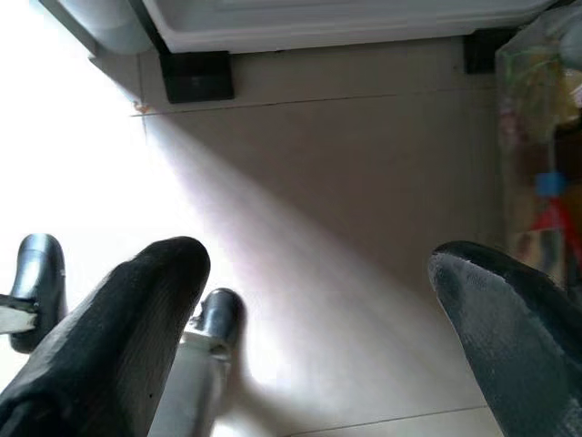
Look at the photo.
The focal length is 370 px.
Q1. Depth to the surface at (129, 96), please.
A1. 63.1 cm

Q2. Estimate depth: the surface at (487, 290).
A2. 7.7 cm

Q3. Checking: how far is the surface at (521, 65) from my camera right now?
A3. 52.5 cm

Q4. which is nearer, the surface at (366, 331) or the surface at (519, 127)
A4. the surface at (519, 127)

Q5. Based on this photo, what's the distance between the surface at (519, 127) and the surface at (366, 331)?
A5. 40.8 cm

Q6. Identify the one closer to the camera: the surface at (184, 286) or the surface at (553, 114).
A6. the surface at (184, 286)

